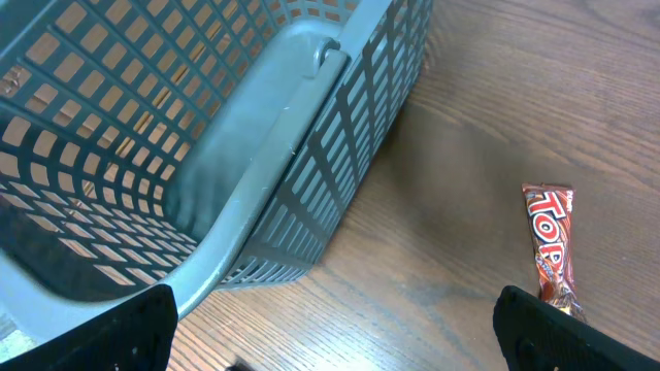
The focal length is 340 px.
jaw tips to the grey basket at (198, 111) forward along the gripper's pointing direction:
36.9 centimeters.
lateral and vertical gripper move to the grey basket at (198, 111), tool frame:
Left: 17.8 centimeters / down: 3.4 centimeters.
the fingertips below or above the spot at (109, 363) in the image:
Above.
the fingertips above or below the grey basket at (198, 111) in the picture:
Below.
